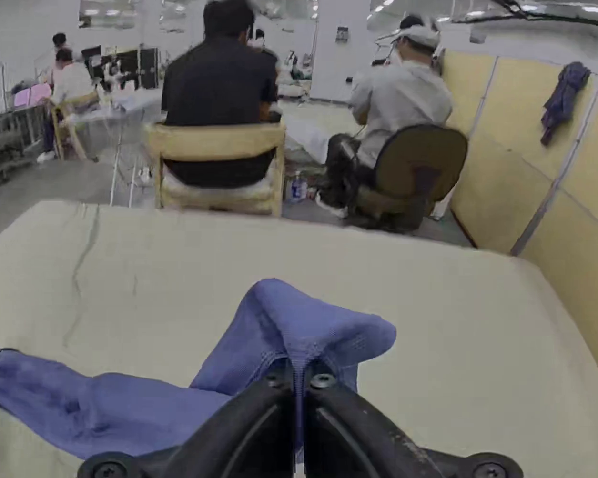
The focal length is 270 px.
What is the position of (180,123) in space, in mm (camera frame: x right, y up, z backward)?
(-403, 394, -814)

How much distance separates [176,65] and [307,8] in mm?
6094

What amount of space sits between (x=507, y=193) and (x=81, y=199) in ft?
9.84

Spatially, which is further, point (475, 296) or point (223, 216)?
point (223, 216)

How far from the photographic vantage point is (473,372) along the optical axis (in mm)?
438

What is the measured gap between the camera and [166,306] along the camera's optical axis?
1.646ft

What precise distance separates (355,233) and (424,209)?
576 mm

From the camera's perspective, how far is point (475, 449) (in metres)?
0.31

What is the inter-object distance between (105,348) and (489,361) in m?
0.79

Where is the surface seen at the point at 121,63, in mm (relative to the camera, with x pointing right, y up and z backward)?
(-3801, 3757, -4148)

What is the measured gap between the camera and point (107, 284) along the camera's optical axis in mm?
516

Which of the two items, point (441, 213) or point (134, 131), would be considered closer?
point (134, 131)

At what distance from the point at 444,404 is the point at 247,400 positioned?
1.599ft

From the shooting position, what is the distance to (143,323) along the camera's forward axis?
46.0cm

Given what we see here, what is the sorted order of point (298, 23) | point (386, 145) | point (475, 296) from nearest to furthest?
point (475, 296), point (386, 145), point (298, 23)

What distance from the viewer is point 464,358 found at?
46.5 centimetres

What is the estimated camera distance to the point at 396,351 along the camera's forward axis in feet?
1.56

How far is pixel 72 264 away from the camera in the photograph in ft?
1.78

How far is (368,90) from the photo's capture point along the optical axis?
1.09 meters

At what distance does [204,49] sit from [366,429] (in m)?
1.08

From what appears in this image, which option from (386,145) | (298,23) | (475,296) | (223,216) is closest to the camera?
(475,296)

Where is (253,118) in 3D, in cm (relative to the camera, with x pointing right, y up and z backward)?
(-15.8, 41.4, -86.2)

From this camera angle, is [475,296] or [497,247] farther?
[497,247]
